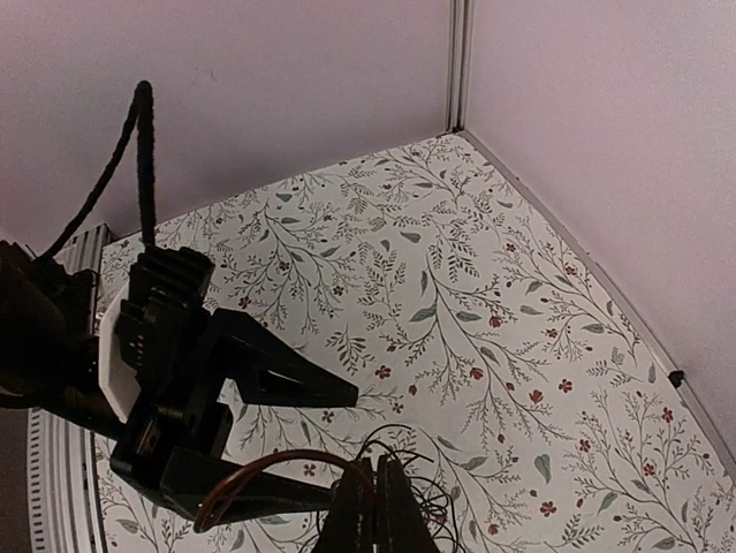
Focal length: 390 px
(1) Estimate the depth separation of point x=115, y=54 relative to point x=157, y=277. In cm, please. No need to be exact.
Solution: Approx. 33 cm
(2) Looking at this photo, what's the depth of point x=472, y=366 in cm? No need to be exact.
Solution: Approx. 43 cm
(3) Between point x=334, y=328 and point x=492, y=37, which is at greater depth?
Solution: Point x=492, y=37
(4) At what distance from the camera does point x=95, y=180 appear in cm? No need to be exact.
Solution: Approx. 57 cm
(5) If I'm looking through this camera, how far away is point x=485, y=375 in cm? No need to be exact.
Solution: Approx. 42 cm
